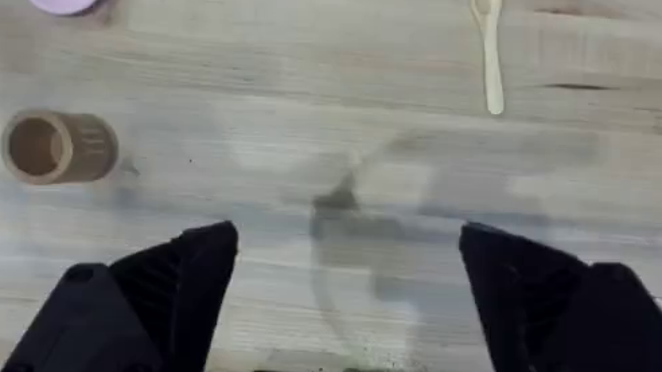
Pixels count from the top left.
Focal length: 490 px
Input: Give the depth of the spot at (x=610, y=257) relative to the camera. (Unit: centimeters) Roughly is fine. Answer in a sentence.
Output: The spot at (x=610, y=257) has a depth from the camera of 42 cm.
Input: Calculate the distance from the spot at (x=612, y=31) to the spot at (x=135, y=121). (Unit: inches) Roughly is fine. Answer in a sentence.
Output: Measured in 3D, the distance from the spot at (x=612, y=31) to the spot at (x=135, y=121) is 16 in.
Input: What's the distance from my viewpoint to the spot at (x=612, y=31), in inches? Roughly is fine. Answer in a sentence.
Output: The spot at (x=612, y=31) is at a depth of 16 in.
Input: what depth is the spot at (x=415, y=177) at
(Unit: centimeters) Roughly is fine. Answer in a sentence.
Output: The range from the camera to the spot at (x=415, y=177) is 42 cm.
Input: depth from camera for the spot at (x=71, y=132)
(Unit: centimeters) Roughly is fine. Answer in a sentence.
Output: The depth of the spot at (x=71, y=132) is 38 cm.
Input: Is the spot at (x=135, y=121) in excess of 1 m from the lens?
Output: no
